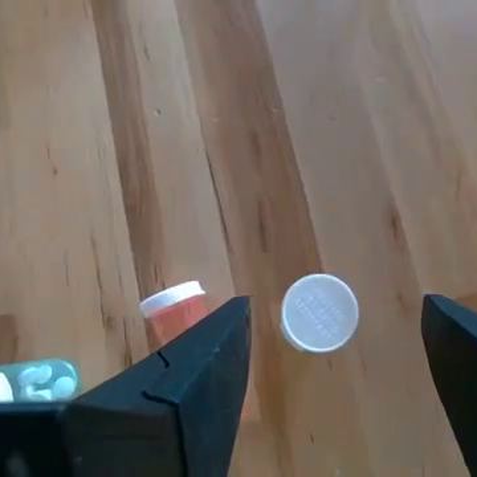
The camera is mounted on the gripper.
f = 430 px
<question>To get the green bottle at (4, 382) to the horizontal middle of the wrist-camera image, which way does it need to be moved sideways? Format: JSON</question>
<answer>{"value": "right"}</answer>
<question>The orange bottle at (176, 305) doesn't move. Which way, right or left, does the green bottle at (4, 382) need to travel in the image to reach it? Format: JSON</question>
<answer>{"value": "right"}</answer>
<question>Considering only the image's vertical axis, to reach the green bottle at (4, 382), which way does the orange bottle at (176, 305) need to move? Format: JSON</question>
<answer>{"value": "down"}</answer>
